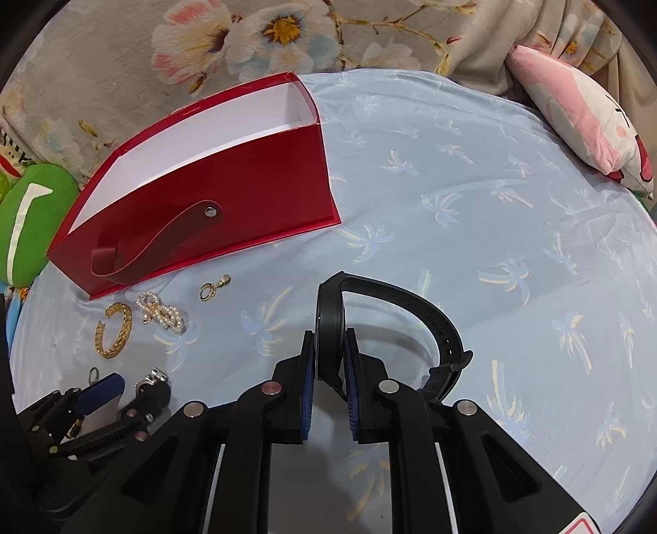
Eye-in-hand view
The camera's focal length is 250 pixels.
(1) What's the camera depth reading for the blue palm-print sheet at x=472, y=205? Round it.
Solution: approximately 8 in
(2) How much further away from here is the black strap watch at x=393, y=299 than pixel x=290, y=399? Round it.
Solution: approximately 2 in
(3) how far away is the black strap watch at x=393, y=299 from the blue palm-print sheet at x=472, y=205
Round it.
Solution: approximately 6 in
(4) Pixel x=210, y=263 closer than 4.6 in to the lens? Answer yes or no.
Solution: no
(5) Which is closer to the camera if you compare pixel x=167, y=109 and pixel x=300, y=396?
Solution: pixel x=300, y=396
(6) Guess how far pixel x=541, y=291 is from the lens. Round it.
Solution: approximately 6 in
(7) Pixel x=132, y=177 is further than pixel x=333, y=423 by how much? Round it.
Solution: approximately 8 in
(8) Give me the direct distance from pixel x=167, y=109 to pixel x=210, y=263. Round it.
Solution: approximately 18 in
